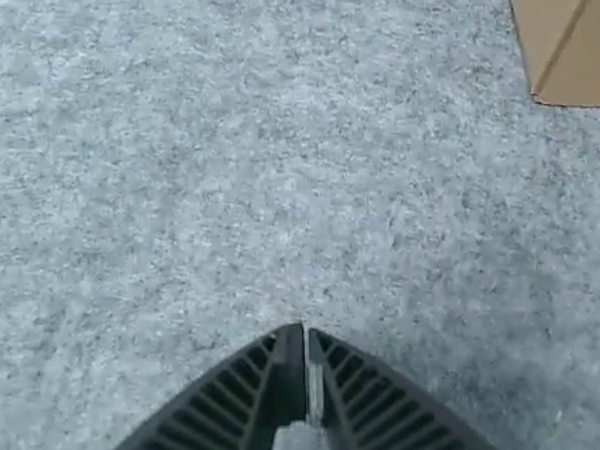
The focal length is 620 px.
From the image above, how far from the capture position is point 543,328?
0.190 metres

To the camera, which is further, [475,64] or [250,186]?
[475,64]

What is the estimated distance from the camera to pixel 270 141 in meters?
0.220

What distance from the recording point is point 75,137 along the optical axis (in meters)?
0.217

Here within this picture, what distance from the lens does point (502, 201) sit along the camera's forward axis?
0.695 feet

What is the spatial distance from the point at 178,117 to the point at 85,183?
0.039 m

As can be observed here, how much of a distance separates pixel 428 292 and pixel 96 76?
0.458ft

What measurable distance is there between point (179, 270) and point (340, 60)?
4.10 inches

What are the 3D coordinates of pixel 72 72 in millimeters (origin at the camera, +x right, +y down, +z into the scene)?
(-80, -54, 231)

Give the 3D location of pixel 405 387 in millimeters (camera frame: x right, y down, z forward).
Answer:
(18, 28, 106)

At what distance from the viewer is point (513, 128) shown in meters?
0.229

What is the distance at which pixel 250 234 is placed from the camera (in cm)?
20.2

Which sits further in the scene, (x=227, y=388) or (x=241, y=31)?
(x=241, y=31)

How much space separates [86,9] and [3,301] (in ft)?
0.392

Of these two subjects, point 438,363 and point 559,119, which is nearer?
point 438,363

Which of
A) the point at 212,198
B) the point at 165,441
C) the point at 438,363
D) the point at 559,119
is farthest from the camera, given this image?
the point at 559,119

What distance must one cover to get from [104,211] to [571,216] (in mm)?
155

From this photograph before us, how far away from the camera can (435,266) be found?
0.651 feet

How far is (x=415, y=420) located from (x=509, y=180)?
0.456 ft

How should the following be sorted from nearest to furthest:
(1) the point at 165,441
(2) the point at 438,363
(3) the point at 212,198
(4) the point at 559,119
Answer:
(1) the point at 165,441
(2) the point at 438,363
(3) the point at 212,198
(4) the point at 559,119

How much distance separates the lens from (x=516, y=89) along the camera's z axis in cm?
23.8

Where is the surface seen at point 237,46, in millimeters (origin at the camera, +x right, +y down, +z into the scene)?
(-23, -68, 241)

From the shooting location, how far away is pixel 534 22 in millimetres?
232
